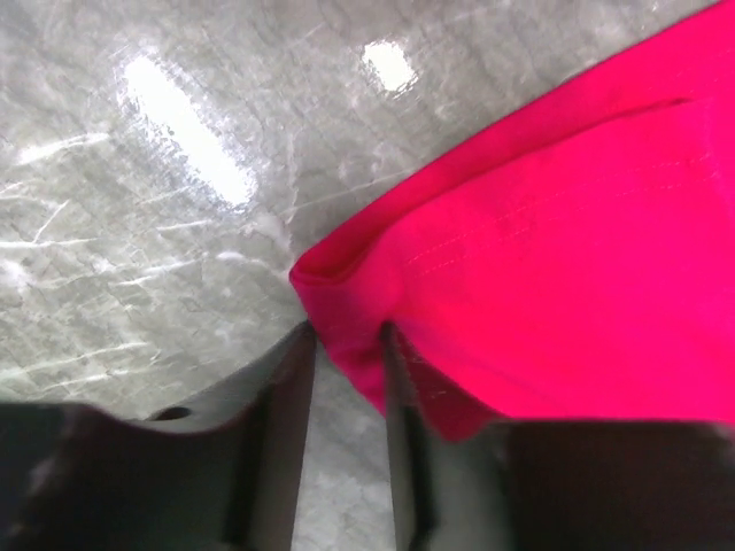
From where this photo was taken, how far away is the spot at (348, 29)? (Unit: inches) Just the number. 4.8
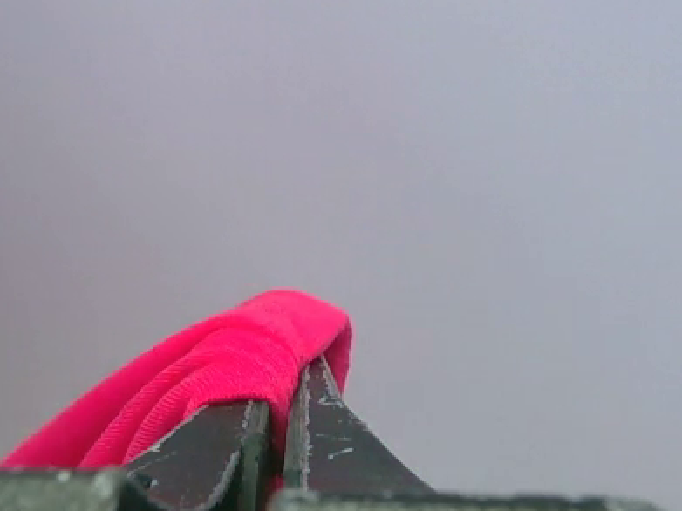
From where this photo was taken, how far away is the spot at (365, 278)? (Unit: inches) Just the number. 20.3
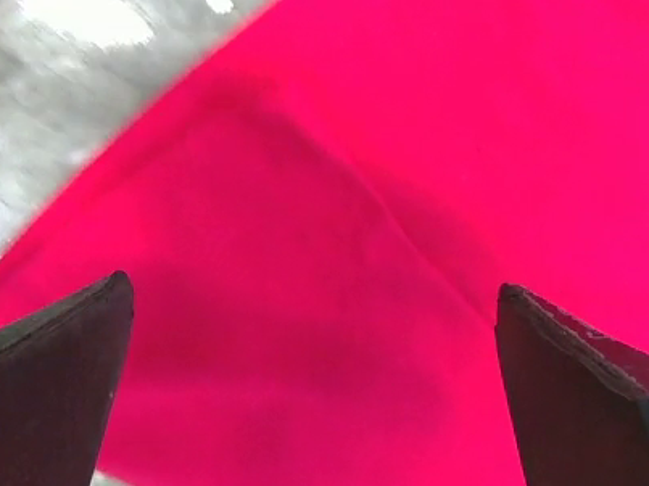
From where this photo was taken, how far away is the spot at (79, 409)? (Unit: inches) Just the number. 4.8
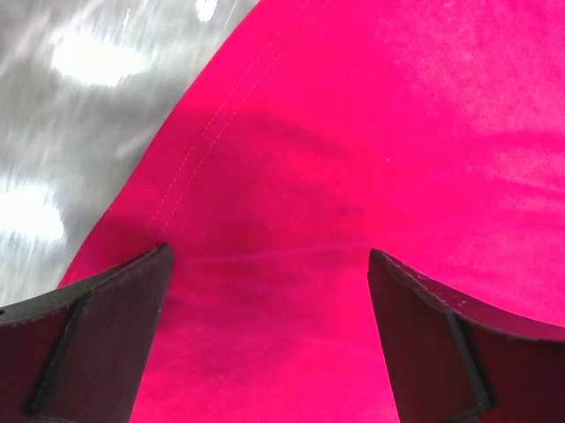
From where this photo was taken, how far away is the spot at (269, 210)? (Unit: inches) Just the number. 6.4
